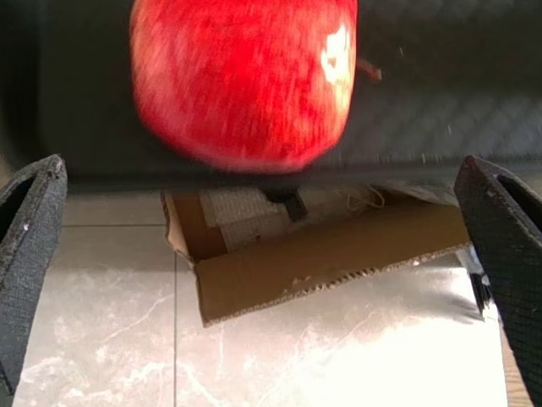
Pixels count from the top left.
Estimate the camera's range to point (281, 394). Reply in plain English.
Point (281, 394) sits 1046 millimeters from the camera.
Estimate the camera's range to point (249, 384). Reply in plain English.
Point (249, 384) sits 1050 millimeters from the camera.
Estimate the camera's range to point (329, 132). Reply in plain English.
Point (329, 132) sits 170 millimeters from the camera.
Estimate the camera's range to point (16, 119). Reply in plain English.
Point (16, 119) sits 205 millimeters from the camera.
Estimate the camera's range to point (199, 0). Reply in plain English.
Point (199, 0) sits 151 millimeters from the camera.
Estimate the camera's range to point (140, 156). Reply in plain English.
Point (140, 156) sits 214 millimeters from the camera.
